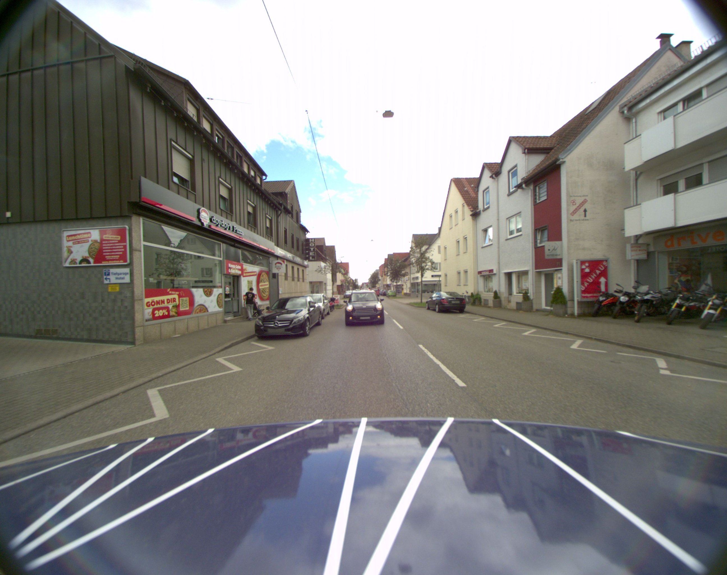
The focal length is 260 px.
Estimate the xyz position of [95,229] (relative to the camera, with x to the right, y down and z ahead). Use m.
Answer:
(-7.58, -1.70, 7.18)

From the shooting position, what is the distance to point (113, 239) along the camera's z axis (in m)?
7.08

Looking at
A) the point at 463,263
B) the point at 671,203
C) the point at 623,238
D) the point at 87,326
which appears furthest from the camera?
the point at 463,263

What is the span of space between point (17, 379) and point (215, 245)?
7581mm

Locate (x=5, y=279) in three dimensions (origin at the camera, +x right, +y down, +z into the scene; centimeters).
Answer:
(-1061, -33, 753)

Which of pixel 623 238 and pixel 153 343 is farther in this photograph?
pixel 623 238

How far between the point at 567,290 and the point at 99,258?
1747 centimetres

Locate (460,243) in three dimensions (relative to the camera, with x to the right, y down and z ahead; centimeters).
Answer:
(895, -432, 2376)

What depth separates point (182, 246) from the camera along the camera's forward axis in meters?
11.5

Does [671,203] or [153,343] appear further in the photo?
[671,203]

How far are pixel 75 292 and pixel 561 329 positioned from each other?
631 inches

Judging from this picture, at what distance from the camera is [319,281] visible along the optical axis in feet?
140

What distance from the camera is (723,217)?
25.5 ft

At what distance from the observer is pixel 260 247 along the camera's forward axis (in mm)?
15226

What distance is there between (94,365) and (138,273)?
8.71 ft

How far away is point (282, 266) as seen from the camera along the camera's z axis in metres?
17.9

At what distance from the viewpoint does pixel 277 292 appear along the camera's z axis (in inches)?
751

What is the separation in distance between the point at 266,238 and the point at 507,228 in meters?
16.0

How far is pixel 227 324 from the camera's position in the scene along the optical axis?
1185 centimetres

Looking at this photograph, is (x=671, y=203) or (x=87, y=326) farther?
(x=671, y=203)

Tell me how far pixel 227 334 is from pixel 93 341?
3611 millimetres

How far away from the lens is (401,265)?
1793 inches

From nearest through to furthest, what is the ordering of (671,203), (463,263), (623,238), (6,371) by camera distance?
(6,371), (671,203), (623,238), (463,263)
